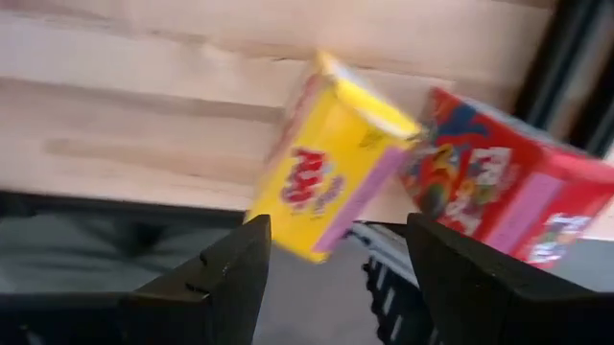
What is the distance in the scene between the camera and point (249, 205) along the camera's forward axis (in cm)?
27.3

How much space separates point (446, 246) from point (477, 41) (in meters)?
0.194

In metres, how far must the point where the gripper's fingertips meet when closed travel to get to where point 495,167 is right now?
0.089

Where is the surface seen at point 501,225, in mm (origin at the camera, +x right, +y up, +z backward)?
(84, -24, -139)

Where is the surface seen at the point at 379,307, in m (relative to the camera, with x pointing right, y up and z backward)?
(0.097, -0.200, -0.461)

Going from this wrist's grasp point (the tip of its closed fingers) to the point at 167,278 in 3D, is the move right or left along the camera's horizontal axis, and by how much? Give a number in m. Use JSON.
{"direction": "left", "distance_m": 0.040}

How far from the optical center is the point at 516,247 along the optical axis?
14.3 centimetres

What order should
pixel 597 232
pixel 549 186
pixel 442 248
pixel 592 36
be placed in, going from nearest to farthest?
pixel 442 248
pixel 549 186
pixel 592 36
pixel 597 232

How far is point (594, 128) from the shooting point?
233mm

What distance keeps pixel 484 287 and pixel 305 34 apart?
19.2 cm

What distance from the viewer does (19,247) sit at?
480 millimetres

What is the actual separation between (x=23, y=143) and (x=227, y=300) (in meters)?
0.275

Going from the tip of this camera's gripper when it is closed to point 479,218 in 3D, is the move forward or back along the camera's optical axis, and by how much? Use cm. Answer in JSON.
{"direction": "forward", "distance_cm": 4.1}

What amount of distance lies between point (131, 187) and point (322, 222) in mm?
206

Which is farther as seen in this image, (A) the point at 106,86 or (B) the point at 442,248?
(A) the point at 106,86

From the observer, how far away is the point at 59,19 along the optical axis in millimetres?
201

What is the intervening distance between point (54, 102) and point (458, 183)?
0.282 meters

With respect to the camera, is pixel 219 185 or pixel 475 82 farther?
pixel 219 185

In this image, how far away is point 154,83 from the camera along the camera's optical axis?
0.222 metres

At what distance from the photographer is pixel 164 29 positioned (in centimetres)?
20.6

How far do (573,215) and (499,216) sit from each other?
0.031 m

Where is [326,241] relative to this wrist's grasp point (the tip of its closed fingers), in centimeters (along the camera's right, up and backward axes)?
(-0.5, -1.1, -2.4)

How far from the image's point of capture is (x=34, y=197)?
26.0cm

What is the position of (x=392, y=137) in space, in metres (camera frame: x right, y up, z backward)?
(0.028, 0.013, -0.112)

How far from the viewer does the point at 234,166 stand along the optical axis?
0.837 ft

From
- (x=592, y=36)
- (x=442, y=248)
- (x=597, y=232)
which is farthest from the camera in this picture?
(x=597, y=232)

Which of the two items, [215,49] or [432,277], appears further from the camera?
[215,49]
